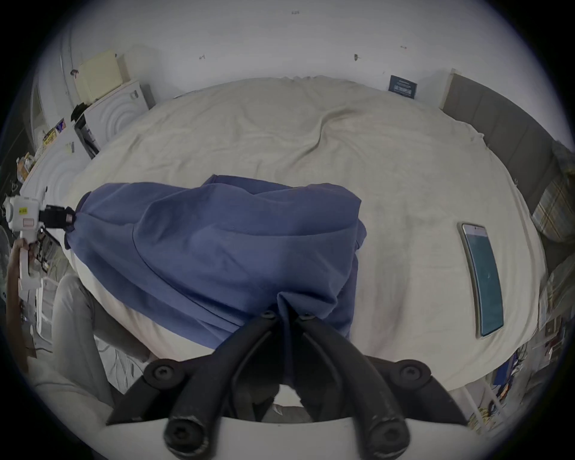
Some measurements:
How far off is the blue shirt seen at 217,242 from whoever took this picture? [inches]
5.5 in or so.
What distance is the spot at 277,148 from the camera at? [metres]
Looks like 0.248 m.
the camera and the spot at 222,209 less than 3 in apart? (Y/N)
N
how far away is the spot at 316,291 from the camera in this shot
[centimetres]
Somewhere near 11.9 cm.
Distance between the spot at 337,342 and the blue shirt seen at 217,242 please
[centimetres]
I get 12.0 cm.
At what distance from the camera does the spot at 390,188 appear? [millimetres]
Estimated at 198 mm.
